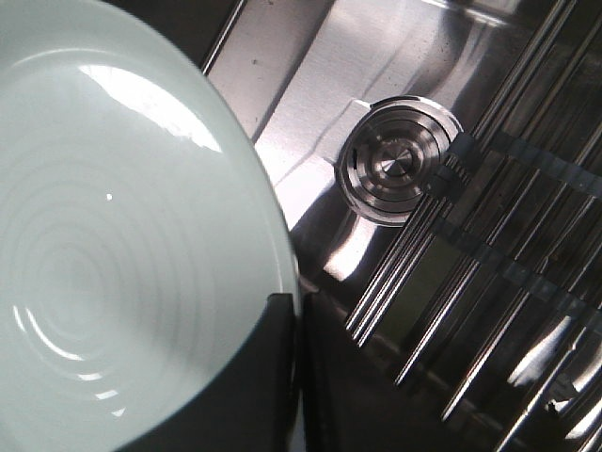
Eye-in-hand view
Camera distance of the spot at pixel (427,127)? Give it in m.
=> approx. 0.479 meters
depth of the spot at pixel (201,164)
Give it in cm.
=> approx. 14.4 centimeters
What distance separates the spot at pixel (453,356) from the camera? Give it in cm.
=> approx. 42.1 centimeters
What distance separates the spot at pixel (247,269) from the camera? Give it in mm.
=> approx. 139 millimeters
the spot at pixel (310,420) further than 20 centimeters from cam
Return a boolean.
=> false
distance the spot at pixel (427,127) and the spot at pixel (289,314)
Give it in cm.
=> approx. 41.3 centimeters
